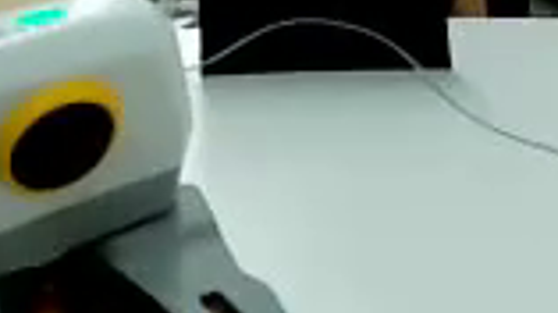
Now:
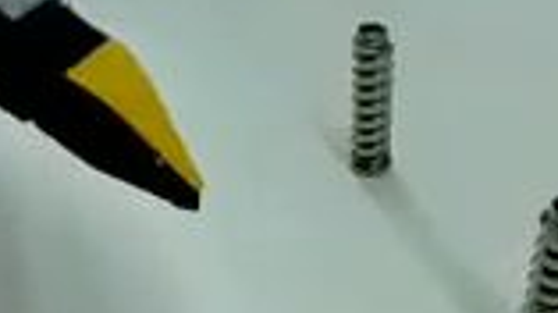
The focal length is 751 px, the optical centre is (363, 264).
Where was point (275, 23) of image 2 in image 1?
[452, 270]
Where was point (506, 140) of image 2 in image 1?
out of view
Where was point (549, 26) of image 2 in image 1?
out of view
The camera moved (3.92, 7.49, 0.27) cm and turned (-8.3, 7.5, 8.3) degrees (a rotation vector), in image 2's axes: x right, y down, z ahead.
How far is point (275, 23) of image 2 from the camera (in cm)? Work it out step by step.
In image 1: (452, 270)
Lens distortion: too large to triangulate
Depth by eye ≈ 39.4 cm
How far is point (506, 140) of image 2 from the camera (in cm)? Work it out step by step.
In image 1: out of view, so can't triangulate
Depth by eye ≈ 30.7 cm
